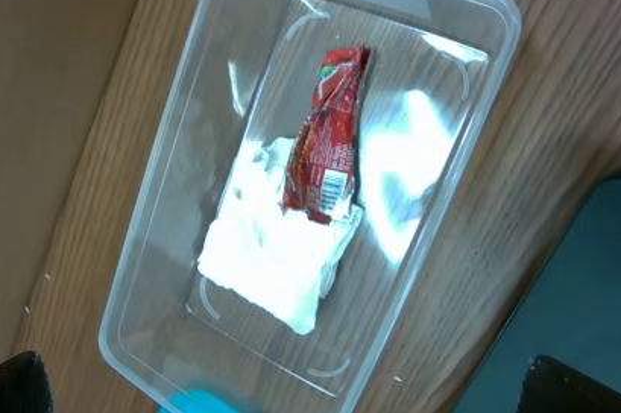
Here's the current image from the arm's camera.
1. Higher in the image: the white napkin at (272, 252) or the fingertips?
the white napkin at (272, 252)
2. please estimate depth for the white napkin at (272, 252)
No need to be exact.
40 centimetres
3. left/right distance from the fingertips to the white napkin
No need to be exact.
1 centimetre left
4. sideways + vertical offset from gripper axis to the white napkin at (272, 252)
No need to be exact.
left: 1 centimetre, down: 14 centimetres
